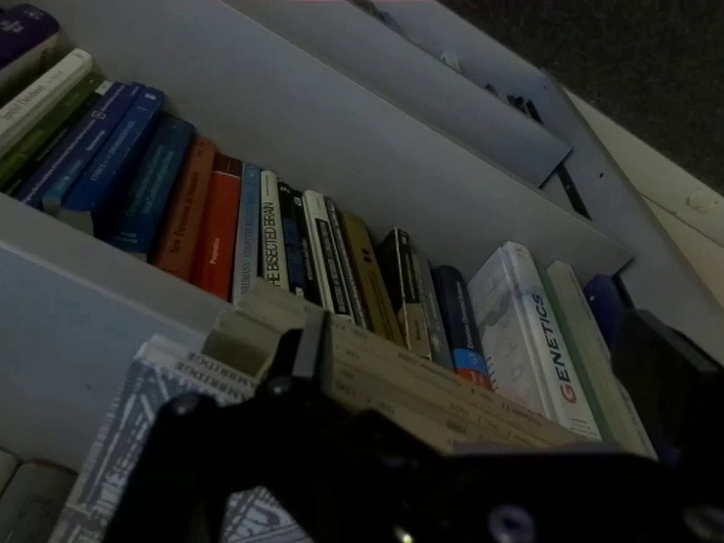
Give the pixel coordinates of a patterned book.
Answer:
(148,400)

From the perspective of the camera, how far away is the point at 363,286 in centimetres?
50.9

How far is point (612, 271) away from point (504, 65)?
2.384 feet

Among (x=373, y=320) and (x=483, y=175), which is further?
(x=483, y=175)

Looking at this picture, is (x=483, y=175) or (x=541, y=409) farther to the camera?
(x=483, y=175)

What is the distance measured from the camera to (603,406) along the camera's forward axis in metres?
0.440

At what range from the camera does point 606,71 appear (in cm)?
122.0

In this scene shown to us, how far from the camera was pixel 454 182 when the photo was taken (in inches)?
22.49

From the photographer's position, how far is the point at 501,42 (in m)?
1.212

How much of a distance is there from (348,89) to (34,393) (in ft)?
1.326

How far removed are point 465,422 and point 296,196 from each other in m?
0.437

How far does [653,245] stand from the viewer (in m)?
0.591

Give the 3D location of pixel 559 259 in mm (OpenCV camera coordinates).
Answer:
(234, -15, 607)

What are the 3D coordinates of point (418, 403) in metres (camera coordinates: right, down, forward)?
(0.020, 0.046, 0.178)

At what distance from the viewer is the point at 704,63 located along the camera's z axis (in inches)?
46.71

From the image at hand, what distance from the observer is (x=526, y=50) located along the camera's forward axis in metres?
1.217

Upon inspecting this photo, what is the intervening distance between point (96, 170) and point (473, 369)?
1.243 ft

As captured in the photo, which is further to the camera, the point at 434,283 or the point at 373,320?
the point at 434,283
